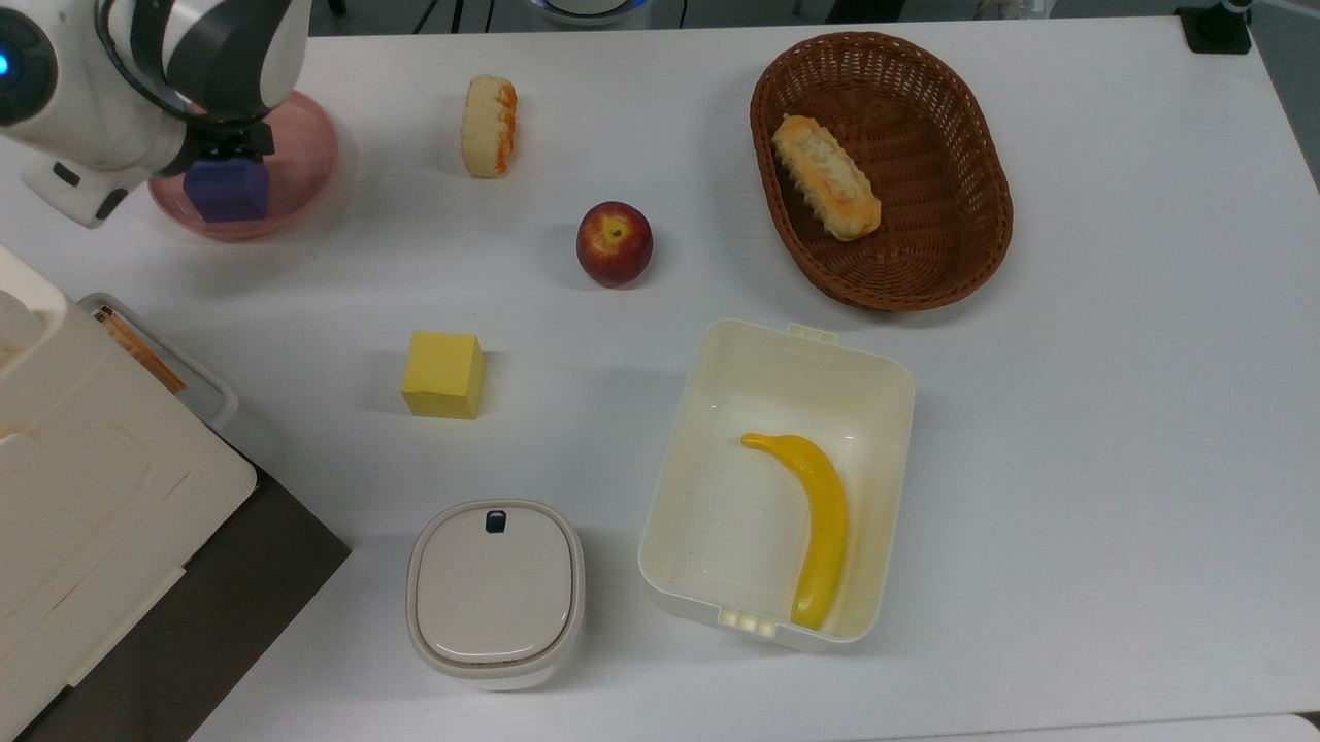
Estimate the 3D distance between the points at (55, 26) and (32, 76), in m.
0.036
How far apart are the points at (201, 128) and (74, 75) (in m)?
0.213
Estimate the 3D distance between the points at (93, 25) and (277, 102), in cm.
11.9
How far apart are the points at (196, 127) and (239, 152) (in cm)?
7.7
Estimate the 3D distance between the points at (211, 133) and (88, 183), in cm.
13.3
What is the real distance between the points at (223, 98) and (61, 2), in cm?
10.3
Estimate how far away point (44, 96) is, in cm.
57.1
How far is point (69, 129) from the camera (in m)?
0.601
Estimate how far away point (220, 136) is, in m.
0.814
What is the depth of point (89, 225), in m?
0.724
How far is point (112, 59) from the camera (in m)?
0.633
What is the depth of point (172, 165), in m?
0.769
